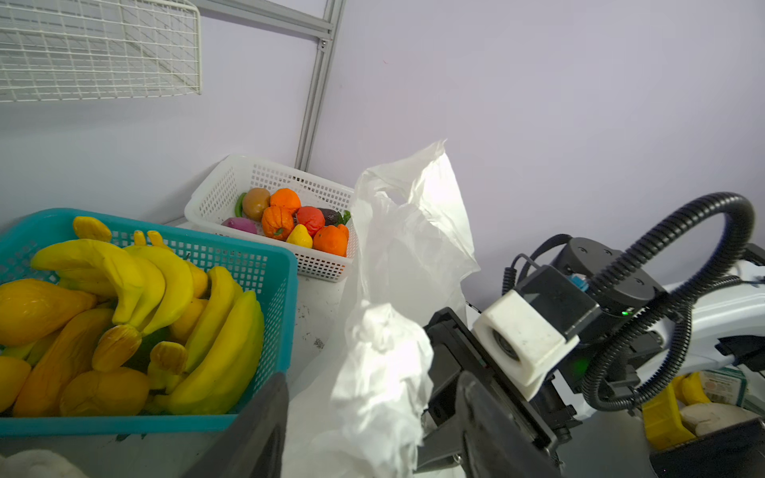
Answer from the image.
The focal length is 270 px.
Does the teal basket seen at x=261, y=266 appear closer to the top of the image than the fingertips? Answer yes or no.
yes
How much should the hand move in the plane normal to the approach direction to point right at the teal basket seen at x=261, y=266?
0.197 m left, then 0.171 m down
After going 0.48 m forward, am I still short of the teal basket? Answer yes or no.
no
